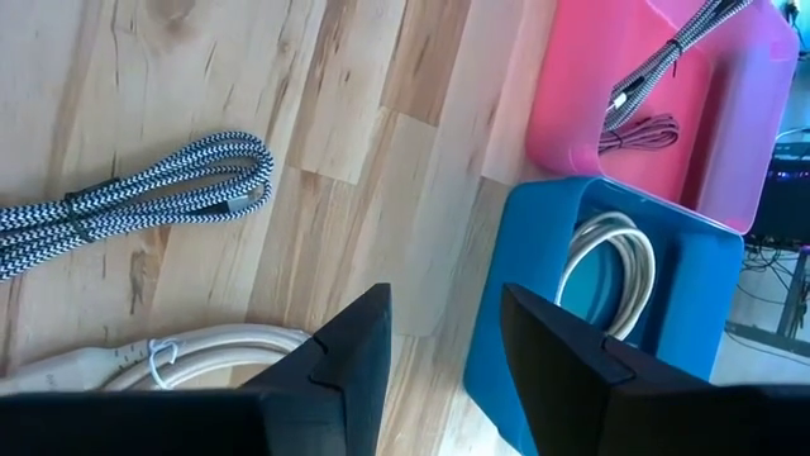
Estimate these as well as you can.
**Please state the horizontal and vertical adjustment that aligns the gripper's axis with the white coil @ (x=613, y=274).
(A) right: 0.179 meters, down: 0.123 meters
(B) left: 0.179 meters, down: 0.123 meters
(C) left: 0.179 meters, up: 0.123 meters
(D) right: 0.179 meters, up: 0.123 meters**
A

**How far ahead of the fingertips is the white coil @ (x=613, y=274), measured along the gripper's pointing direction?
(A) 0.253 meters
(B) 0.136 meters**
A

